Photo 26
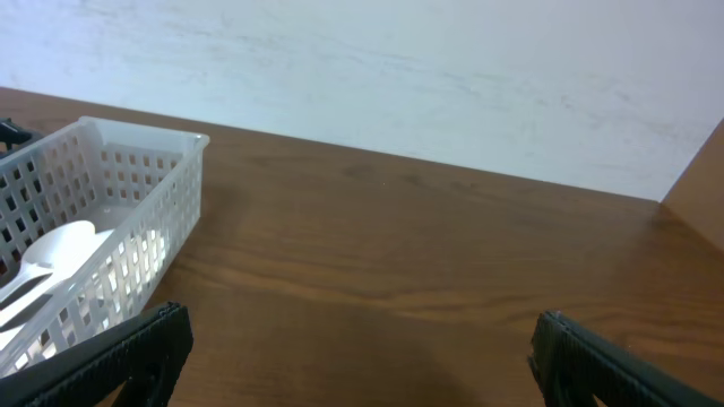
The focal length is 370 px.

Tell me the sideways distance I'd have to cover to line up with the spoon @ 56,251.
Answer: left 25.4 centimeters
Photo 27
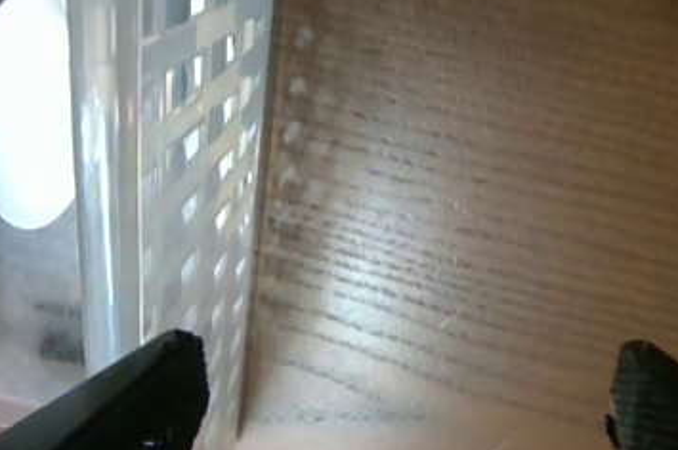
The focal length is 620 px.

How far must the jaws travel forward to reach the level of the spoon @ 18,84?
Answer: 9.0 centimeters
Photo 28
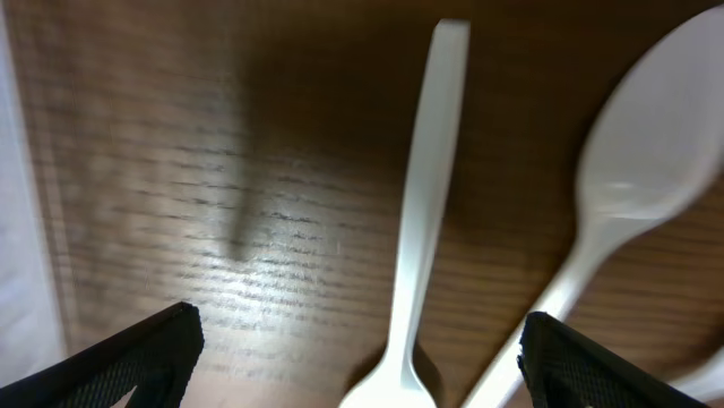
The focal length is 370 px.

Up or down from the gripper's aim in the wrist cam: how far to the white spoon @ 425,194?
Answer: up 2.9 centimeters
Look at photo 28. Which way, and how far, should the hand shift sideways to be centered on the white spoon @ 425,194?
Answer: right 1.9 centimeters
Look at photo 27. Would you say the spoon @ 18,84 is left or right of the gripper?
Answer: left
